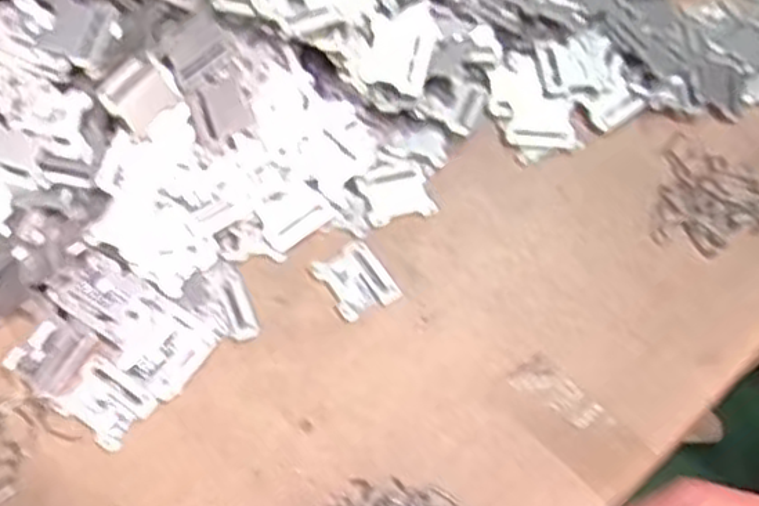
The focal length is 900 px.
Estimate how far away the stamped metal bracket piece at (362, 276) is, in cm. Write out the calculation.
Endpoints: (345, 245), (386, 306)
Real size ≈ 4.9 cm
Size in the image = √((386 − 345)² + (306 − 245)²) = 73 px
Distance = focal length × real size / size in the image = 900 × 4.9 / 73 = 60.4 cm
